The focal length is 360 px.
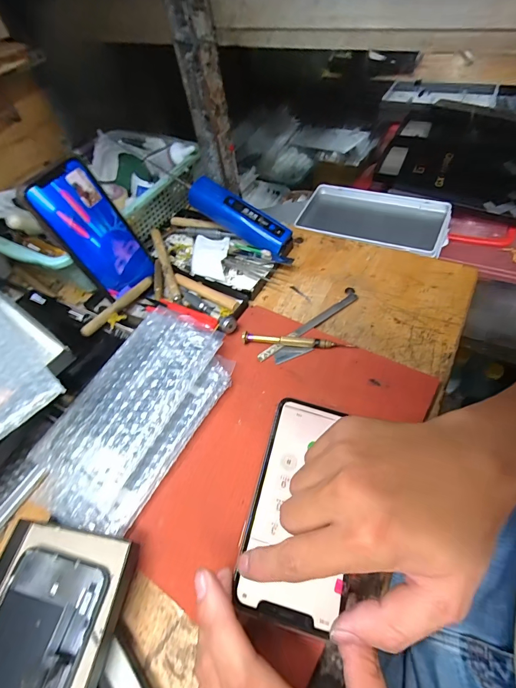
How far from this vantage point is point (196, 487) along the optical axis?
0.28 m

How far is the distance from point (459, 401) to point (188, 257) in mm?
639

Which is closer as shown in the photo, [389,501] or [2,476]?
[389,501]

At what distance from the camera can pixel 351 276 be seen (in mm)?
398

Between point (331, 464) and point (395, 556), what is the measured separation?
0.174 ft

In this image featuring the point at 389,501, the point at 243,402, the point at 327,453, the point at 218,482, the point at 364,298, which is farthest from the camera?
the point at 364,298

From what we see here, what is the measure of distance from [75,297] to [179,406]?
0.23m

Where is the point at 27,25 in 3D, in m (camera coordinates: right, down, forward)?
(-0.257, -0.355, 0.397)

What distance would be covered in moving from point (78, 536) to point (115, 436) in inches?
2.84

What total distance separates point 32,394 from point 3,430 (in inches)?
1.05

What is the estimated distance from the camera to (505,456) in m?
0.20

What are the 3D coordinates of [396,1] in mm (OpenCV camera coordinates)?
(99, -244, 254)

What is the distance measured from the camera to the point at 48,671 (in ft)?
0.68

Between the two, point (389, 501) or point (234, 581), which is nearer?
point (389, 501)

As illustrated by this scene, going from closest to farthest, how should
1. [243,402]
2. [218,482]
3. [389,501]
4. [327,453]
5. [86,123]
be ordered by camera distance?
[389,501]
[327,453]
[218,482]
[243,402]
[86,123]

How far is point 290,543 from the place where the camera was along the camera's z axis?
0.652ft

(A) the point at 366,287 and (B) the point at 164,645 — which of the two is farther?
(A) the point at 366,287

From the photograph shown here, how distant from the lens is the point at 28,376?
0.25 m

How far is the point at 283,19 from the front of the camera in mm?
290

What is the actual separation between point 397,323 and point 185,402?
0.723 feet

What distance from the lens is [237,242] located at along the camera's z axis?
0.45 m

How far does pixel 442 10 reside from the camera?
0.24m

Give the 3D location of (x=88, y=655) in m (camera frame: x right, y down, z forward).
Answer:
(-0.104, 0.190, 0.217)
